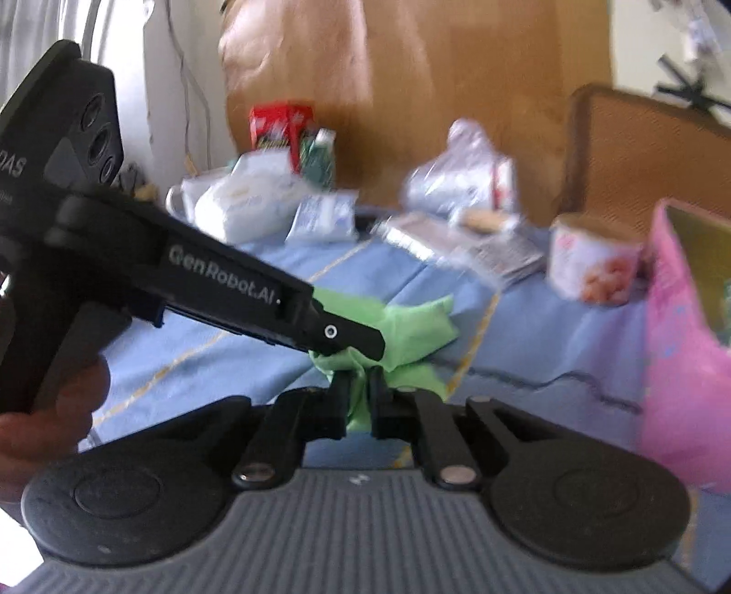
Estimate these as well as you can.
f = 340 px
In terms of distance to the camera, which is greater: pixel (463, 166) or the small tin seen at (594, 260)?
pixel (463, 166)

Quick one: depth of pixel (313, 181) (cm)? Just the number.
51.8

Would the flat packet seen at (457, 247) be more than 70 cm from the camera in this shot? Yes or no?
No.

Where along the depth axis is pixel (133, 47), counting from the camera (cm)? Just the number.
53.6

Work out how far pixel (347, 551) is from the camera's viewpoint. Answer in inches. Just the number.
1.5

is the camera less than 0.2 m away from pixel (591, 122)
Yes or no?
No.

